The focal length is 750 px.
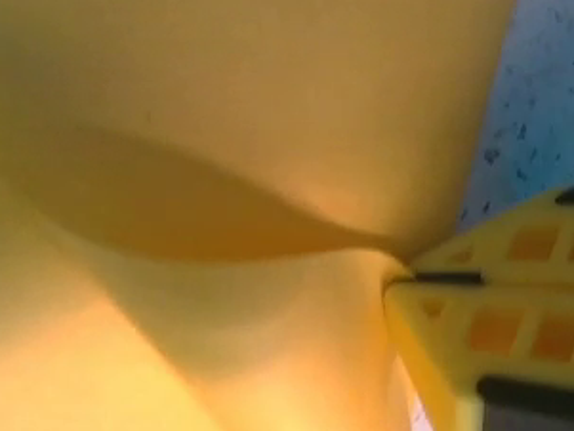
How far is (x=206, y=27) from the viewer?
0.385 feet

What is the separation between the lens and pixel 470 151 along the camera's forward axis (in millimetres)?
153

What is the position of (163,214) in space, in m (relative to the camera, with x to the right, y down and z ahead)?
(-0.019, 0.000, 0.123)

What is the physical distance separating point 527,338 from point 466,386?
13 millimetres

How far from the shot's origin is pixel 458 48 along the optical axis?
0.14 meters

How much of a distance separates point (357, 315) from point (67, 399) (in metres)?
0.05

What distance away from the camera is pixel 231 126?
0.408ft

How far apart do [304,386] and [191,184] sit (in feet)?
0.15

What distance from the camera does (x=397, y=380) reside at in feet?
0.52

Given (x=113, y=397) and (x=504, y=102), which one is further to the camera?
(x=504, y=102)

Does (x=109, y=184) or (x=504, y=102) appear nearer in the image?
(x=109, y=184)

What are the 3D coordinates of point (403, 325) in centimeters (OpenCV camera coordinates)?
(2.2, 2.1, 13.7)

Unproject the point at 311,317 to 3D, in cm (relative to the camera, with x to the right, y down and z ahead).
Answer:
(0.5, 1.9, 14.2)

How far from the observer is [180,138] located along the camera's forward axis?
0.12 m

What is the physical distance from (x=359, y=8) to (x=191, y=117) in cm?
3.5

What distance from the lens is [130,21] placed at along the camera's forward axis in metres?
0.11

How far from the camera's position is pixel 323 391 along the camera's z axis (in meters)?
0.14

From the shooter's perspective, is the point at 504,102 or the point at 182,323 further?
the point at 504,102

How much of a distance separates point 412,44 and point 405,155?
0.02m

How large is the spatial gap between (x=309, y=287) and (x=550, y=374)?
0.05 meters

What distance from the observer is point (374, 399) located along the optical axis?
0.15 metres
